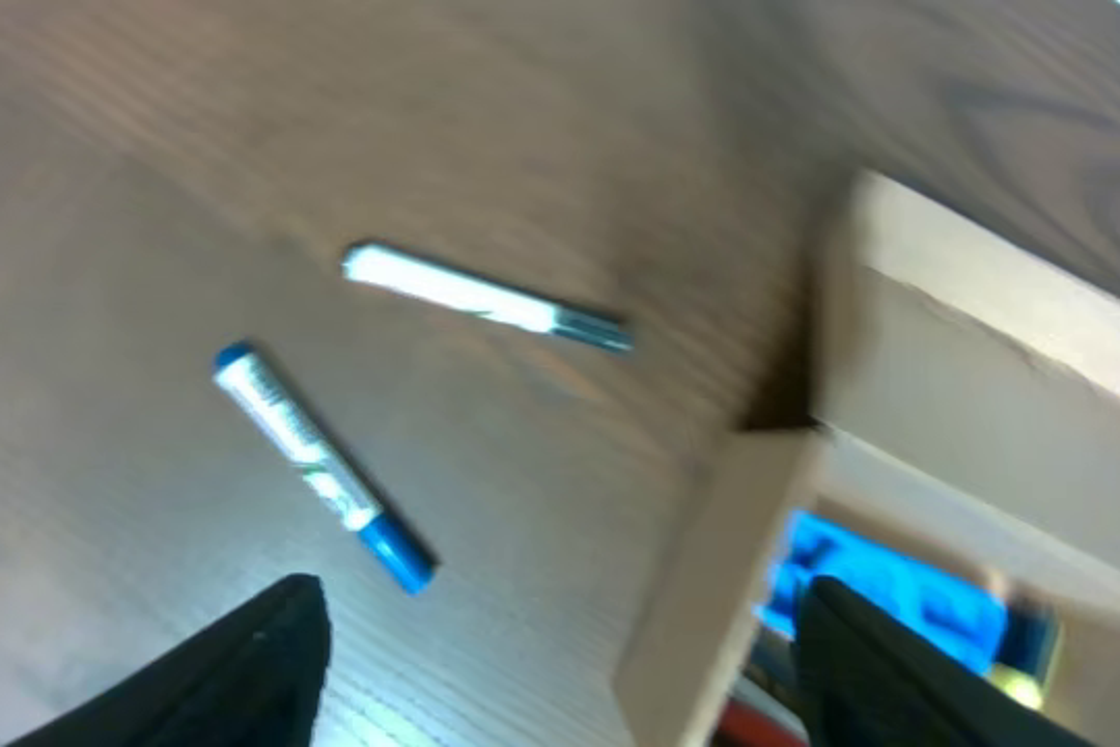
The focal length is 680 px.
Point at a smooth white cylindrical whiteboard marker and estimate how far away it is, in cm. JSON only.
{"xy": [245, 376], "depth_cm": 29.8}
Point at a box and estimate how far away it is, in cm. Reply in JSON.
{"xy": [1004, 449], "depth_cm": 26.4}
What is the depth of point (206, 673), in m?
0.066
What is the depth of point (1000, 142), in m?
0.358
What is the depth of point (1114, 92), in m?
0.367
